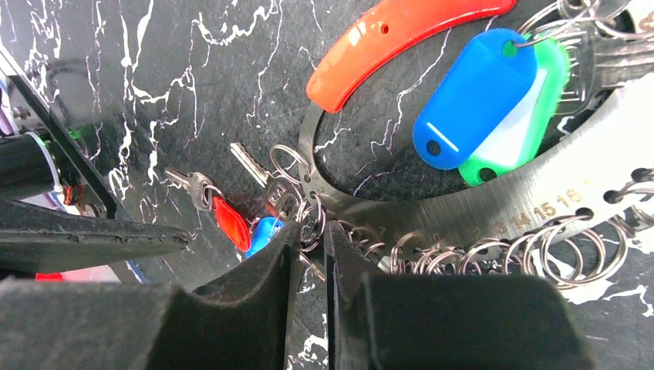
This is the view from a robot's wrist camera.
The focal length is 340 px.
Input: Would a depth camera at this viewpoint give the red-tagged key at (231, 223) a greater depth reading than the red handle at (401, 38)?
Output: yes
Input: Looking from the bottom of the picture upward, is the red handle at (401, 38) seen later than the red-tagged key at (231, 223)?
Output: yes
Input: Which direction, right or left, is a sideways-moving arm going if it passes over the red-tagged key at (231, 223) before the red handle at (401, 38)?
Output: right
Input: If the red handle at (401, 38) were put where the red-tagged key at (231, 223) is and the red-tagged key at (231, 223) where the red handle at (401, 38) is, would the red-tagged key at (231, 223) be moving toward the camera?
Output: yes
